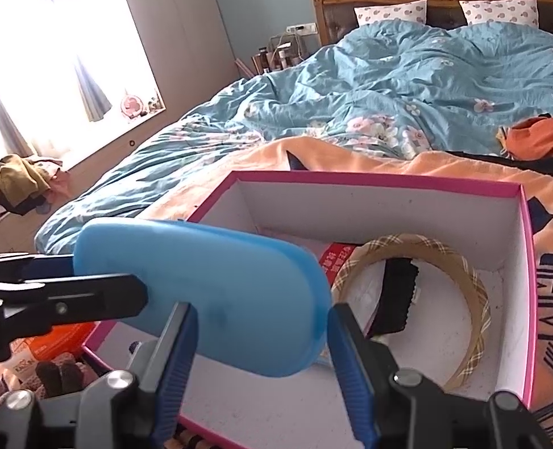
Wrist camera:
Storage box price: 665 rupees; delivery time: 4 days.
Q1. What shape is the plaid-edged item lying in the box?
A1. It is a rounded, ring-like loop.

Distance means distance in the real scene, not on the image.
Q2. Can you measure pixel x=456, y=28 to pixel x=79, y=127? Reply in plain English.
A2. Around 8.2 feet.

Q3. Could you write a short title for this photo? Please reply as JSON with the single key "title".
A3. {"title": "Gripper Holding a Blue Case Over an Open Box"}

Q4. What's the distance between pixel x=296, y=50 and the plaid headband @ x=473, y=290? Reply in plain English.
A4. approx 7.9 feet

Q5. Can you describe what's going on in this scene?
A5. A black gripper is holding a smooth blue object with rounded corners over an open box with pink edges, which has a few items inside, including a tan loop. The box sits on a bed with orange patterned fabric and rumpled blue floral bedding. Bright light comes in through a window on the left.

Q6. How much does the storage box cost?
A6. 665 rupees

Q7. Checking: how far is the plaid headband @ x=473, y=290 from my camera right now? Reply in plain English.
A7. Depth: 0.9 feet.

